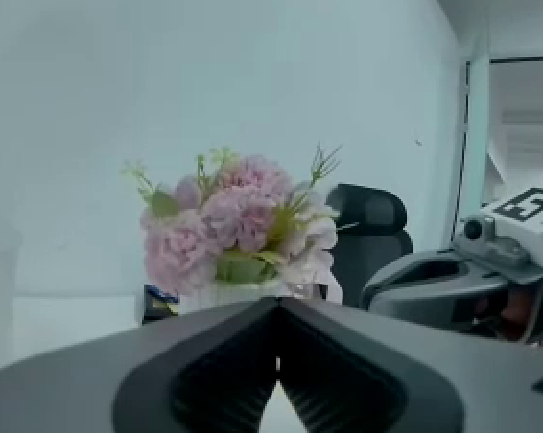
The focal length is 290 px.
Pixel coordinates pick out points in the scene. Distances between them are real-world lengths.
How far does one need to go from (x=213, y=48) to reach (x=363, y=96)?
673 millimetres

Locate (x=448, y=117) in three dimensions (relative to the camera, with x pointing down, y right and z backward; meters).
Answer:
(-0.676, 1.300, -1.830)

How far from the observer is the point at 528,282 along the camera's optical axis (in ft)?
0.588

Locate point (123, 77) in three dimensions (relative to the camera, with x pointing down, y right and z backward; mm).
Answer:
(-259, -290, -479)

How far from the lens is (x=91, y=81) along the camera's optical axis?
44.2 cm

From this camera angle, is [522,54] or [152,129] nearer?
[152,129]

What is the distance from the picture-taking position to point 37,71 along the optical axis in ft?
1.233

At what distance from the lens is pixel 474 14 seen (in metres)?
1.827

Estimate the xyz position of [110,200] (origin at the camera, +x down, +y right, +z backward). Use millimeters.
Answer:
(-23, -314, -527)

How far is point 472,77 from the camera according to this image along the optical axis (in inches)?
78.66

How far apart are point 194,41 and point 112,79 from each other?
20.7cm

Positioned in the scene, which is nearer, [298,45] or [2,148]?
[2,148]

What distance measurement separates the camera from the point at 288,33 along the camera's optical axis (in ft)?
2.358

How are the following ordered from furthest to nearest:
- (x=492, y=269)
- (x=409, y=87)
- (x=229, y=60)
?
(x=409, y=87) > (x=229, y=60) > (x=492, y=269)

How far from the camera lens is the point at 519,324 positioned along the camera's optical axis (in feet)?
0.625

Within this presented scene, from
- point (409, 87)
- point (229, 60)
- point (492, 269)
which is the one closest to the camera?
point (492, 269)

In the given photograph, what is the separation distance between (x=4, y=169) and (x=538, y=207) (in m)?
0.701

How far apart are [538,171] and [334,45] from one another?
3455 millimetres

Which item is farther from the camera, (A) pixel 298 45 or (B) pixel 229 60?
(A) pixel 298 45

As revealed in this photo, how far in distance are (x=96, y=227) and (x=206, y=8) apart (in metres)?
0.535

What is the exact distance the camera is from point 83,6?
0.386 metres

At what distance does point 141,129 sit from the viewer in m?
0.532

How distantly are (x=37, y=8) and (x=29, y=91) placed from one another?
15.1 cm
